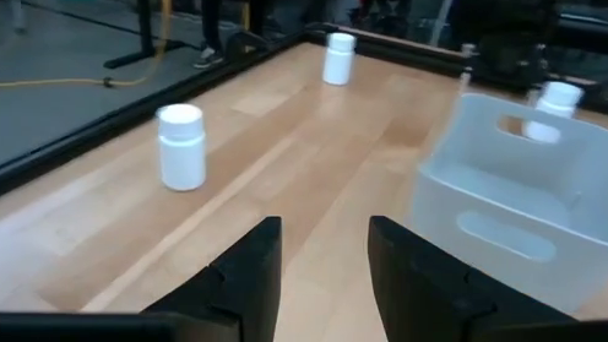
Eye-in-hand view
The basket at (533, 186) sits forty-three centimetres from the camera.
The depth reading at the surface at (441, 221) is twenty-nine centimetres.
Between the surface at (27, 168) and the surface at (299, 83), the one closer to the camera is the surface at (27, 168).
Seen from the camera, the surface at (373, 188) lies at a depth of forty centimetres.
